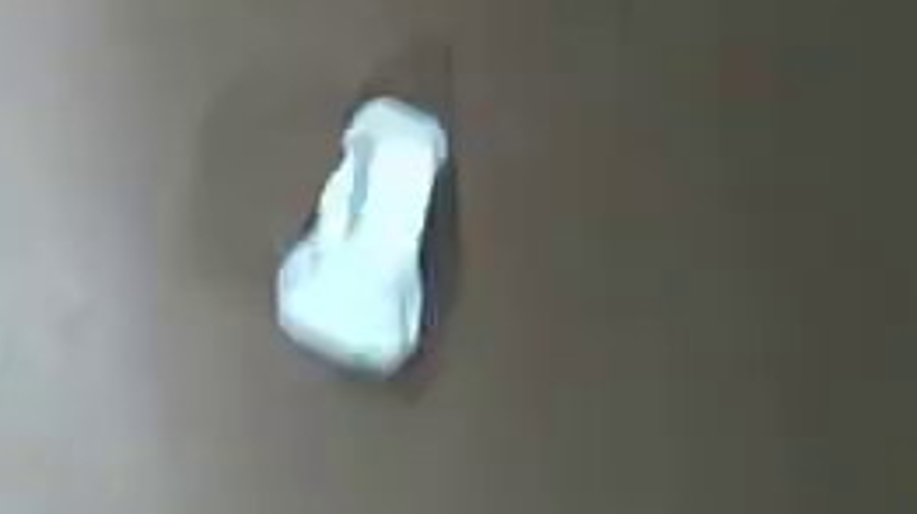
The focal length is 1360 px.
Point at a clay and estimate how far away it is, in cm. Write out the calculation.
Position in the image: (369, 236)
Edge pixels: (344, 368), (378, 100)
Size in the image = sqrt((378 - 344)^2 + (368 - 100)^2) = 270 px
Physical size ≈ 5.9 cm
Depth = focal length * physical size / size in the image = 1360 * 5.9 / 270 = 29.7 cm
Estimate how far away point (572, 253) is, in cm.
30.1
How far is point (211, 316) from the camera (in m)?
0.304
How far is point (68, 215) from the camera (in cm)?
30.0
